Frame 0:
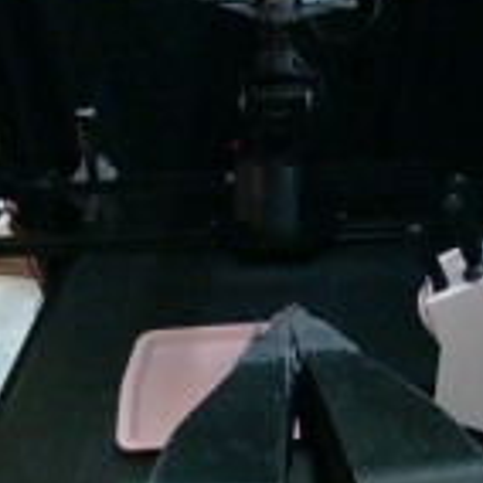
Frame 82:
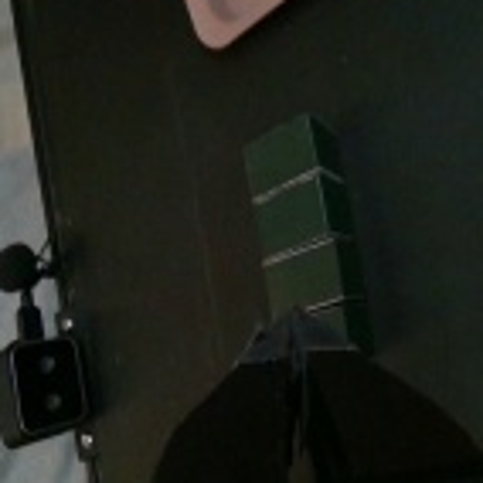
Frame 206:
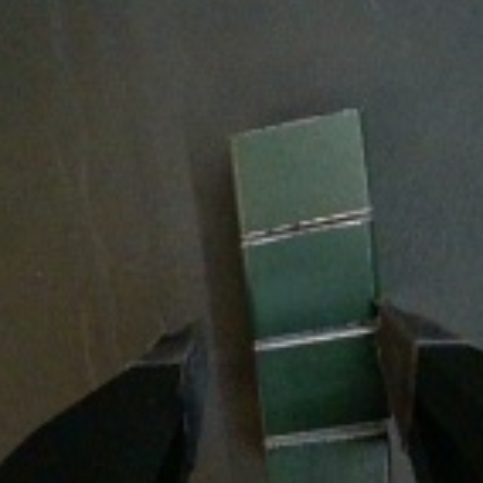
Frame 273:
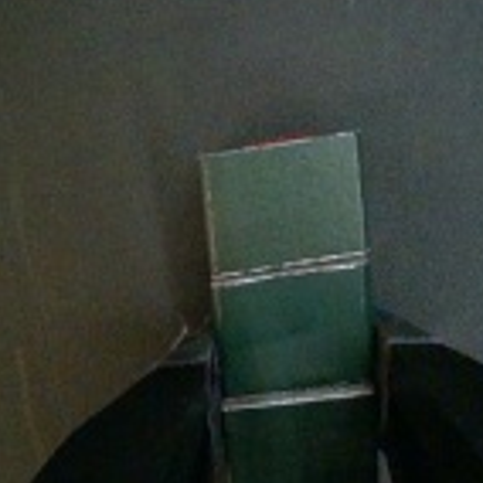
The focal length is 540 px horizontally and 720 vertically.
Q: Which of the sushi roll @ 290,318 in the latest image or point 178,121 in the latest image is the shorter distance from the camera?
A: the sushi roll @ 290,318 in the latest image
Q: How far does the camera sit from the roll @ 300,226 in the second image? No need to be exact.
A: ~25 centimeters
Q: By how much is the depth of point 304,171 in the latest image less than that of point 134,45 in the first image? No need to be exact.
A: 67 centimeters
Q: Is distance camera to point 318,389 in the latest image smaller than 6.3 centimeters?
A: no
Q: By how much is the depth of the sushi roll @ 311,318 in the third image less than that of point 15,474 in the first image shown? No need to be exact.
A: 36 centimeters
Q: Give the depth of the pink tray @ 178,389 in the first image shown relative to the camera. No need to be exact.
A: ~59 centimeters
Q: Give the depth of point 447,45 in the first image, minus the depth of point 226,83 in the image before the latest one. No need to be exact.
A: 61 centimeters
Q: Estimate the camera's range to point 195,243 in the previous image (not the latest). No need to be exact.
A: ~19 centimeters
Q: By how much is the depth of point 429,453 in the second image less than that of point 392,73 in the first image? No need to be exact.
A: 74 centimeters
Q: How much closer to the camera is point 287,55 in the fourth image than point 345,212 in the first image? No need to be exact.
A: 68 centimeters
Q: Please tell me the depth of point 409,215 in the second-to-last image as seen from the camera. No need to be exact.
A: ~19 centimeters
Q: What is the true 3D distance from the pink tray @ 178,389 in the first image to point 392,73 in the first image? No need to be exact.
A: ~49 centimeters
